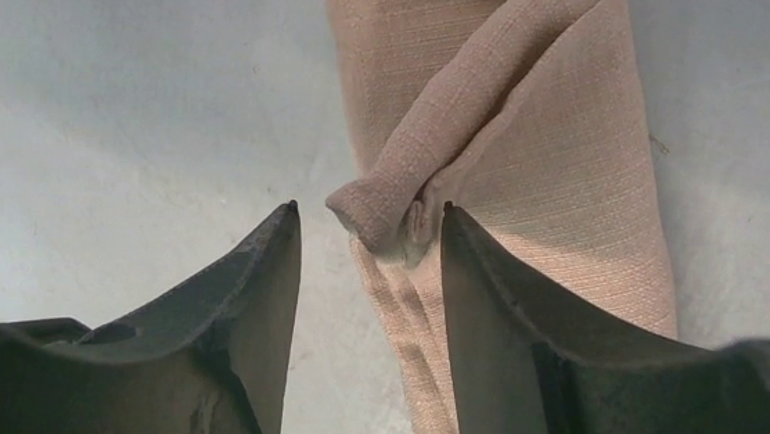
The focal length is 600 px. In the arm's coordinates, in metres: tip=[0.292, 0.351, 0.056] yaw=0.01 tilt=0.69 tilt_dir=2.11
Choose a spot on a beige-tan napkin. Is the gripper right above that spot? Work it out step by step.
Beige-tan napkin: pixel (495, 100)
Going straight down, the gripper lands at: (369, 217)
Offset right in the picture ≈ 0.025 m
Offset up in the picture ≈ 0.028 m
Picture right, in the arm's axes = (cos(yaw), sin(yaw)) = (cos(0.01), sin(0.01)) = (1.000, 0.010)
Picture up, in the arm's axes = (-sin(yaw), cos(yaw)) = (-0.010, 1.000)
Move = offset right · picture right + offset up · picture up = 0.025 · (1.000, 0.010) + 0.028 · (-0.010, 1.000) = (0.025, 0.028) m
New position = tip + move = (0.292, 0.351) + (0.025, 0.028) = (0.317, 0.379) m
Length of the move = √(0.025² + 0.028²) = 0.038 m
Lined up (within 0.02 m)? 0.038 ≥ 0.02, so no
